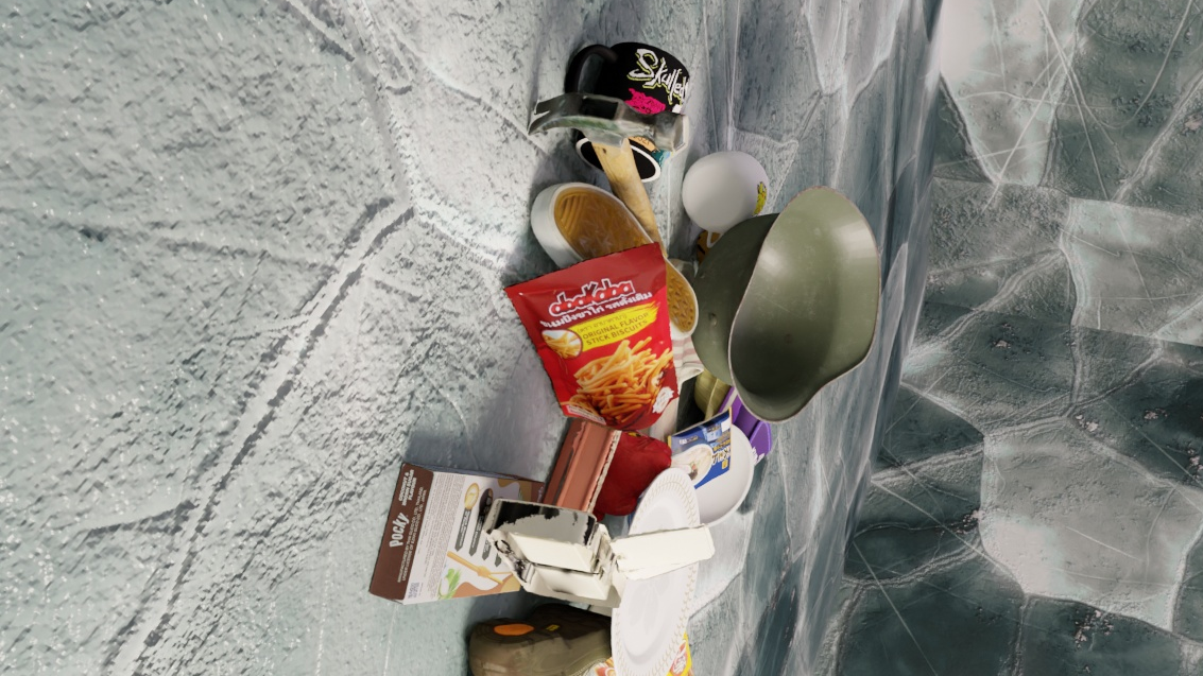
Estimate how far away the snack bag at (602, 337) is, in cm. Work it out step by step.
Edges: (581, 262), (639, 430)
Real size parallel to the image plane ≈ 16.5 cm
Size in the image = sqrt((639 - 581)^2 + (430 - 262)^2) = 178 px
Focal length ≈ 970 px
Distance from the camera = focal length * real size / size in the image = 970 * 16.5 / 178 = 89.9 cm
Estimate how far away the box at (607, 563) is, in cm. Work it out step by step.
Edges: (483, 524), (711, 556)
Real size parallel to the image plane ≈ 19.6 cm
Size in the image = sqrt((711 - 483)^2 + (556 - 524)^2) = 230 px
Distance from the camera = focal length * real size / size in the image = 970 * 19.6 / 230 = 82.7 cm
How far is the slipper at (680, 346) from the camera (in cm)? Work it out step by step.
Edges: (680, 261), (654, 438)
Real size parallel to the image plane ≈ 21.8 cm
Size in the image = sqrt((680 - 654)^2 + (438 - 261)^2) = 179 px
Distance from the camera = focal length * real size / size in the image = 970 * 21.8 / 179 = 118.1 cm
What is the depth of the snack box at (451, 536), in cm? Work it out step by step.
Edges: (466, 472), (436, 601)
Real size parallel to the image plane ≈ 11.1 cm
Size in the image = sqrt((466 - 436)^2 + (601 - 472)^2) = 132 px
Distance from the camera = focal length * real size / size in the image = 970 * 11.1 / 132 = 81.6 cm
